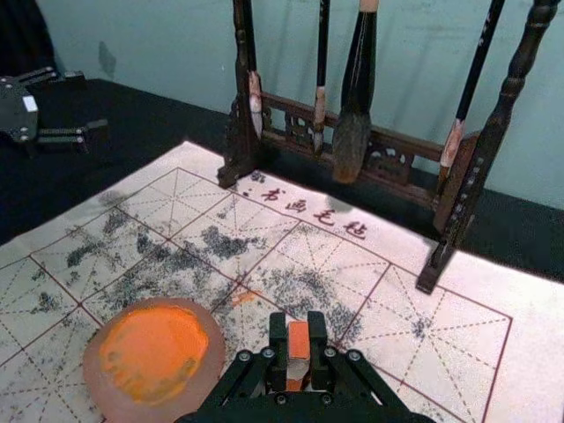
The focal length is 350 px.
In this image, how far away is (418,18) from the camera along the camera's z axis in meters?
0.350

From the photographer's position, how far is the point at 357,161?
303mm

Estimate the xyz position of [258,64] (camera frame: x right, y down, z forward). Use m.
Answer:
(-0.031, -0.211, 0.496)

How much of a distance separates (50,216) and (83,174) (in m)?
0.085

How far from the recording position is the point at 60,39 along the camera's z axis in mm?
779

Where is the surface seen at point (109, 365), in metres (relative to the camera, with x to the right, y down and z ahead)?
(-0.120, 0.109, 0.243)

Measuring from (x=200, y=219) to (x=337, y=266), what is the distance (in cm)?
15.8

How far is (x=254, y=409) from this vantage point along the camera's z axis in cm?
10.5

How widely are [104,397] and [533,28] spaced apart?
1.137 ft

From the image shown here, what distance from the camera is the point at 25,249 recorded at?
1.170ft

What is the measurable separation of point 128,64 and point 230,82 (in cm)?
27.3

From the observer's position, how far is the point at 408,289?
0.296m

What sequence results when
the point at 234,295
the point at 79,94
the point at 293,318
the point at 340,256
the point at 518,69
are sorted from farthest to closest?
the point at 79,94, the point at 340,256, the point at 234,295, the point at 293,318, the point at 518,69

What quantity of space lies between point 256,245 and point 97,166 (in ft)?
0.914

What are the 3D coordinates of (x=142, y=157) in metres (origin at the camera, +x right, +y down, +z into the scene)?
(-0.195, -0.077, 0.490)

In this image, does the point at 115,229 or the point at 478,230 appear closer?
the point at 478,230

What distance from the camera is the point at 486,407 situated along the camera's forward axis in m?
0.224

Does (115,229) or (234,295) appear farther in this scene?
(115,229)

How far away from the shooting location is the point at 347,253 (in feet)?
1.080

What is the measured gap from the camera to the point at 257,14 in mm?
453

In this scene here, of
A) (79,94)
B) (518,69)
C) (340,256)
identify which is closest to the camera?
(518,69)

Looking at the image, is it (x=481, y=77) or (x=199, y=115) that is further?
(x=199, y=115)

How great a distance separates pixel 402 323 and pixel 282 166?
24.9 centimetres
